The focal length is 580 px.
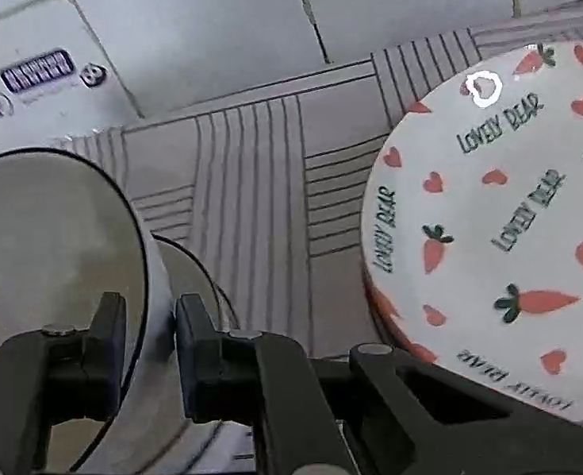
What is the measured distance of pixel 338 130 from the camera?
0.361 m

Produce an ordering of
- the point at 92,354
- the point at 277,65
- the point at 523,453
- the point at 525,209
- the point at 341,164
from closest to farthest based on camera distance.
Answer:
the point at 523,453 → the point at 92,354 → the point at 525,209 → the point at 341,164 → the point at 277,65

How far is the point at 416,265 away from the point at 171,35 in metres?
0.252

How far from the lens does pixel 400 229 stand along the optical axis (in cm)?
25.1

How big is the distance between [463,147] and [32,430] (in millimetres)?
251

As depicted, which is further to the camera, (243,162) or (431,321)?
(243,162)

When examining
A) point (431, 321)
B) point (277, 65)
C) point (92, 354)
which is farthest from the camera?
point (277, 65)

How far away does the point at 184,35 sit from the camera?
39.2 cm

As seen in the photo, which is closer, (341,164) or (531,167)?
(531,167)

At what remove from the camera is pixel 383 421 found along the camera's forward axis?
80 millimetres

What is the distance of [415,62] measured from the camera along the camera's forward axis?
14.84 inches

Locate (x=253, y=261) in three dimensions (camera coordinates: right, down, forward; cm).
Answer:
(-2.0, 1.3, 31.4)

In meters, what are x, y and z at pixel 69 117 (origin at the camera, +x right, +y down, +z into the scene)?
(-0.173, -0.094, 0.435)

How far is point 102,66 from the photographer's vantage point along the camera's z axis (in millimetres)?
404

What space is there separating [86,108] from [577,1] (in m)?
0.388

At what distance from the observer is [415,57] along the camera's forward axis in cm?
37.9

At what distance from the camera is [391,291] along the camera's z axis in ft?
0.725

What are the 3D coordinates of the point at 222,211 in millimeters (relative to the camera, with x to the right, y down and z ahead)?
(-40, -15, 345)

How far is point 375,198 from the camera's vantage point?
25.1 centimetres

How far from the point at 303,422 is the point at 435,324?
0.154 m

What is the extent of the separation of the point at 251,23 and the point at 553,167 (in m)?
0.229

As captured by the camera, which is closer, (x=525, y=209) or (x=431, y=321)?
(x=431, y=321)

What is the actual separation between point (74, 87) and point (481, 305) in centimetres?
33.4
